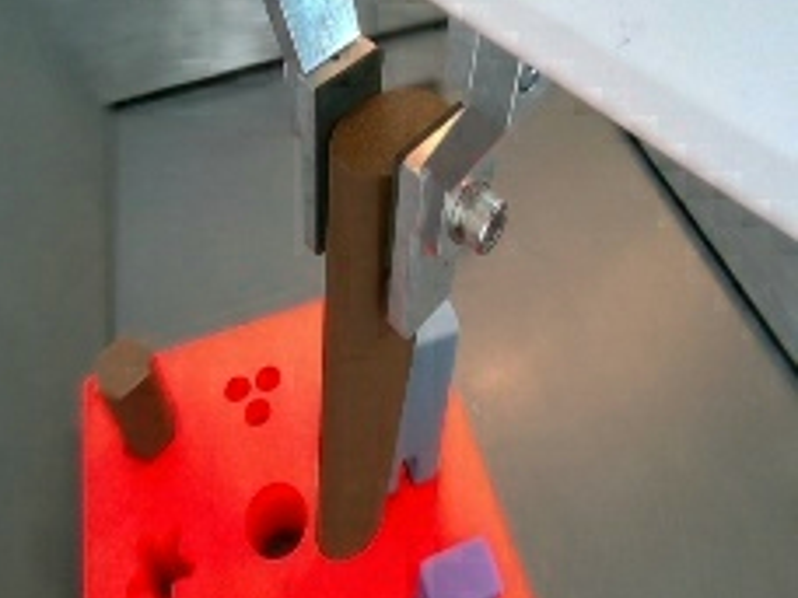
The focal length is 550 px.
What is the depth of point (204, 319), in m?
0.445
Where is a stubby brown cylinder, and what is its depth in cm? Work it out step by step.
Pixel: (131, 382)
Endpoints: (109, 408), (162, 390)
Span in the image = √((162 − 109)² + (408 − 390)²) = 56 px
True span ≈ 2.9 cm
Depth = focal length × true span ÷ span in the image = 550 × 2.9 ÷ 56 = 28.5 cm
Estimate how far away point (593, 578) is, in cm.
33.7
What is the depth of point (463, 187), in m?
0.104
